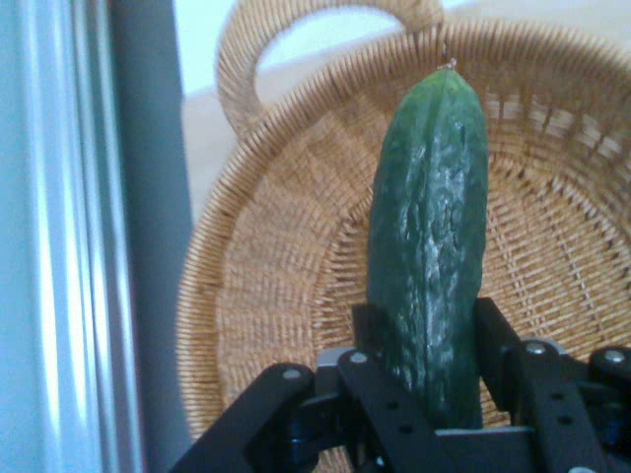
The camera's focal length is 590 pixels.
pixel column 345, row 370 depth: 13 centimetres
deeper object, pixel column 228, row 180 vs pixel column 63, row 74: pixel column 63, row 74
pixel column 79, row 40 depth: 44 centimetres
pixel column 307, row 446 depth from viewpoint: 13 centimetres
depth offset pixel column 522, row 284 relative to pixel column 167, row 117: -11 centimetres
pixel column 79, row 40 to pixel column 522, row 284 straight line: 35 centimetres
